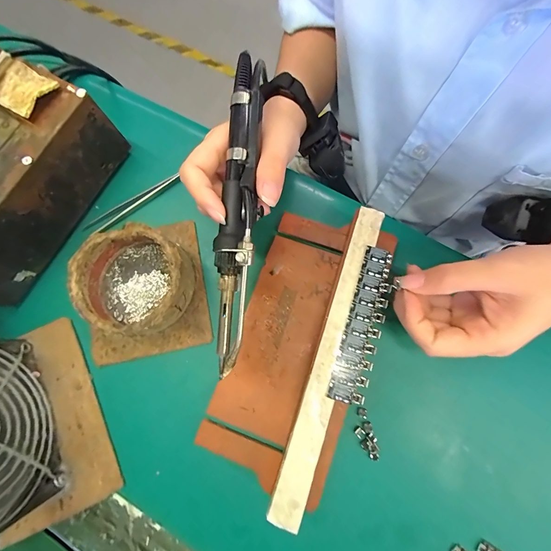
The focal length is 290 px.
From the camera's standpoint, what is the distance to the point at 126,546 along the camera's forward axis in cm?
21.5

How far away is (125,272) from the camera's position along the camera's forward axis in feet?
0.832

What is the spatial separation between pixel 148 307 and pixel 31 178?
0.124 metres

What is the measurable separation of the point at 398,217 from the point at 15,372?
355mm

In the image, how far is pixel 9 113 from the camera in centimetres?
20.9

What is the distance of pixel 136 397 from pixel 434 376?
247mm

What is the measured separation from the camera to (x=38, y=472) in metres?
0.199

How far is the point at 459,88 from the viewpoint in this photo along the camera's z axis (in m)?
0.194

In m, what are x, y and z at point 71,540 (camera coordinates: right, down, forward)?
(-0.153, 0.199, 0.217)

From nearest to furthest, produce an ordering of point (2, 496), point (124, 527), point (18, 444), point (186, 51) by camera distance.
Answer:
point (2, 496), point (18, 444), point (124, 527), point (186, 51)

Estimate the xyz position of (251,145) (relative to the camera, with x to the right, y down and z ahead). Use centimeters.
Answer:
(-1.6, -8.5, 18.7)

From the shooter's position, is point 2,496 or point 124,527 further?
point 124,527

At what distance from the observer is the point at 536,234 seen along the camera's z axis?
221 millimetres

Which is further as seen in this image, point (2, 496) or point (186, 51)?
point (186, 51)

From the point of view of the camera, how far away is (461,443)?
219mm

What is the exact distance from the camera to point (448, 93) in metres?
0.198

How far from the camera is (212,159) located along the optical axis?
19.1 centimetres

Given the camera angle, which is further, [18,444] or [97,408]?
[97,408]

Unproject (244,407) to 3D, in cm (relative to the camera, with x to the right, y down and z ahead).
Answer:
(-2.4, 10.2, 22.4)

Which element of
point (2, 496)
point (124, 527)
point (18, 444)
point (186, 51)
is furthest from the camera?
point (186, 51)

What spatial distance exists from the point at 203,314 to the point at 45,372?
137 mm

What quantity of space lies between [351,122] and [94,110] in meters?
0.251

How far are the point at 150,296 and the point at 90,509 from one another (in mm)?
166
